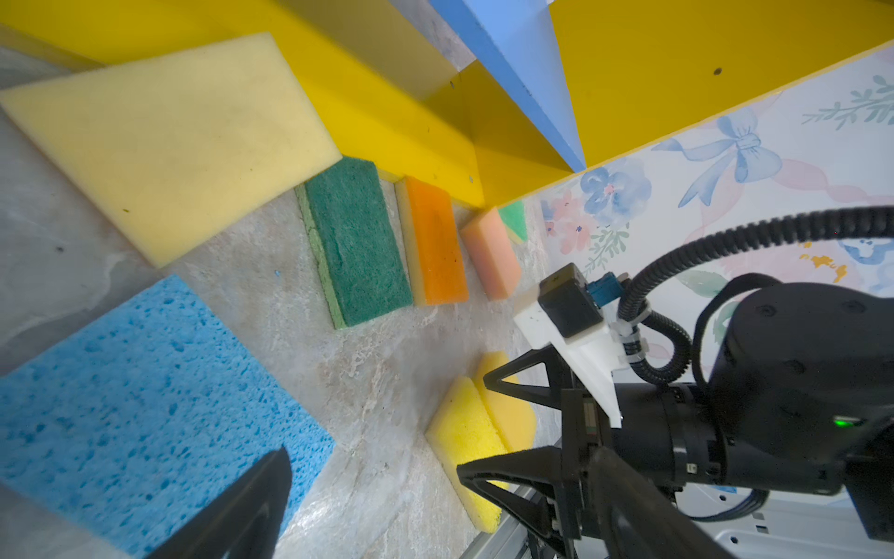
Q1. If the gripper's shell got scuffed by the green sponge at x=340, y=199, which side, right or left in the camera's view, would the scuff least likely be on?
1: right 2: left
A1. 1

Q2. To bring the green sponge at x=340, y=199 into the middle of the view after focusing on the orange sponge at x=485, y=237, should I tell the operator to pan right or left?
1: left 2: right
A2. 1

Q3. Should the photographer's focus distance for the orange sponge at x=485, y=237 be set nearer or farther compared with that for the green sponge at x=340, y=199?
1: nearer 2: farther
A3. 2

